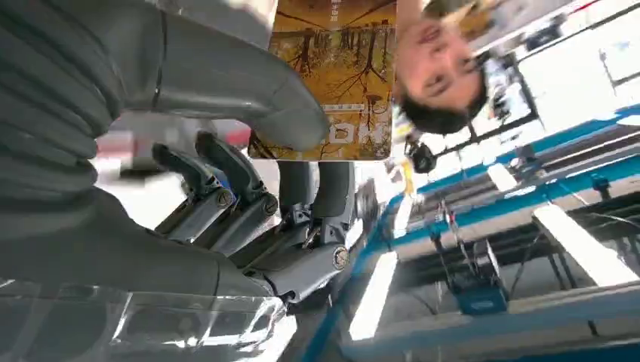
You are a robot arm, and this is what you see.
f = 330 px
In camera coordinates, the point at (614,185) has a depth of 10.5ft.
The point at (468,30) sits 7.8ft from the camera.
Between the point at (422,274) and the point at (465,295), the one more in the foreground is the point at (465,295).
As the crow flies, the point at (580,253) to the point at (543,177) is 5.0ft.
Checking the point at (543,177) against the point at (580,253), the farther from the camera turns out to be the point at (543,177).
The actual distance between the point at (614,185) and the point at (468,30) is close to 7.5ft.
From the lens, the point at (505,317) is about 6.5ft away.
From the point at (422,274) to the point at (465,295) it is 4.6ft.
